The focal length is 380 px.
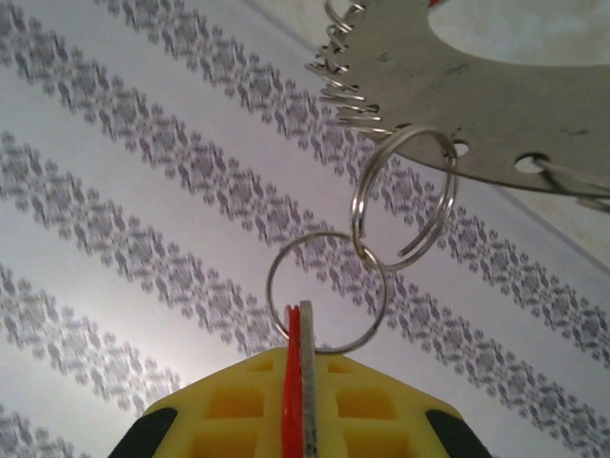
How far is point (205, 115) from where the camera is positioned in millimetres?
488

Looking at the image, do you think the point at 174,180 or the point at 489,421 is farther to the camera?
the point at 489,421

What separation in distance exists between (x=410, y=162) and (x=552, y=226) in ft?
0.71

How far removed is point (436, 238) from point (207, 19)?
1.402 ft

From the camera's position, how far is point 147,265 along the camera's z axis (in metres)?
0.47

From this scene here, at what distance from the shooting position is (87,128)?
468mm

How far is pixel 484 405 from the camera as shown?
0.53m

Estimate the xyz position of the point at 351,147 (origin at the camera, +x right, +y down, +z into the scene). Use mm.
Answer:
(72, -116, 513)

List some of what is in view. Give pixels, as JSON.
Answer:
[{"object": "small split ring", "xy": [271, 286]}, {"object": "flat keyring", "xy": [400, 67]}, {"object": "red-headed key", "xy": [292, 348]}]

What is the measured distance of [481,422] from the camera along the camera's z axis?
0.53m

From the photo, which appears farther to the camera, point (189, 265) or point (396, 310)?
point (396, 310)

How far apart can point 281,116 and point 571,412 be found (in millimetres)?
601

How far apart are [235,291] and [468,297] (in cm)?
32.7

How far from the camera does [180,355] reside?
475mm

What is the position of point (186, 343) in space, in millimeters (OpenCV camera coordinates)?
(-143, 142, 477)

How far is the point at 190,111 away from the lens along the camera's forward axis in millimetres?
486

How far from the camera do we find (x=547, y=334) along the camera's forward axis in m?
0.55
